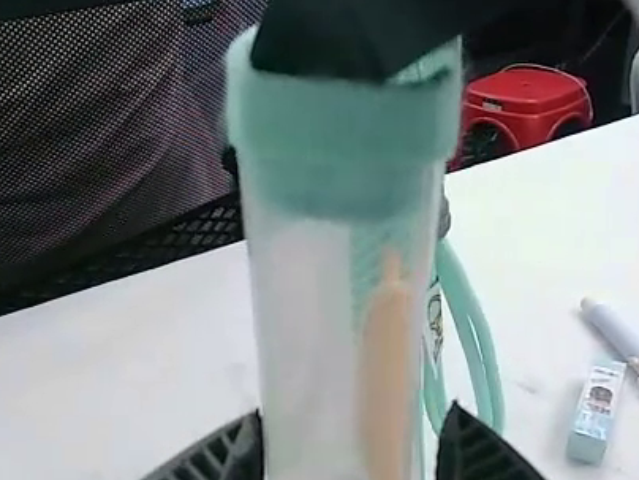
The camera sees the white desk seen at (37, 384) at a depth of 0.434 m.
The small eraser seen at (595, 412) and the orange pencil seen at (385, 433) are 0.254 m apart.
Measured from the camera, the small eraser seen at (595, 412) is 0.336 m away.
